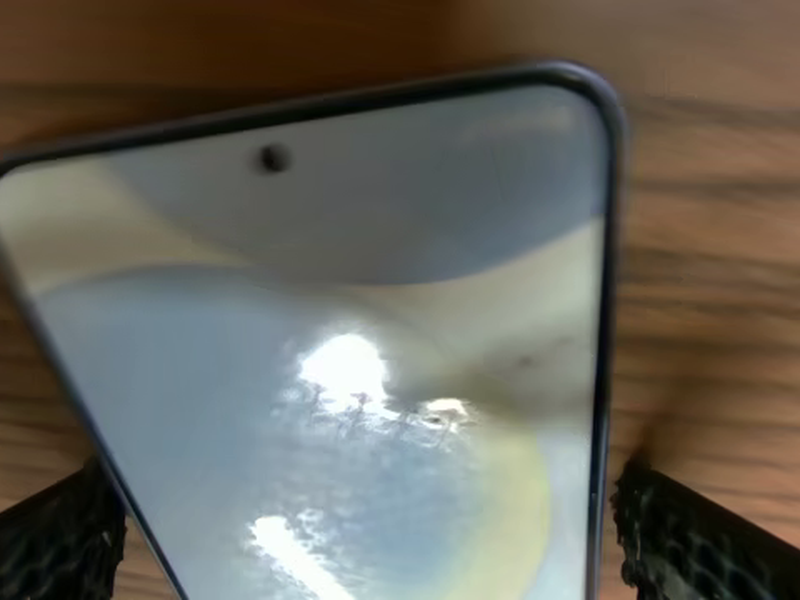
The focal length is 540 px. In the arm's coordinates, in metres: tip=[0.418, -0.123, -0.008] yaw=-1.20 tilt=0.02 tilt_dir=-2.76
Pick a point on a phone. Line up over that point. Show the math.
Phone: at (307, 272)
Going straight down, the gripper lands at: (372, 492)
Offset right in the image ≈ -0.010 m
Offset up in the image ≈ 0.044 m
Image right, in the arm's axes = (cos(yaw), sin(yaw)) = (cos(-1.20), sin(-1.20)) = (0.362, -0.932)
Image up, in the arm's axes = (-sin(yaw), cos(yaw)) = (0.932, 0.362)
Move = offset right * image right + offset up * image up = -0.010 * (0.362, -0.932) + 0.044 * (0.932, 0.362) = (0.037, 0.025) m
New position = tip + move = (0.418, -0.123) + (0.037, 0.025) = (0.455, -0.098) m
Distance to move = sqrt(0.037^2 + 0.025^2) = 0.045 m
Lined up to begin with (within 0.02 m)? 0.045 >= 0.02, so no
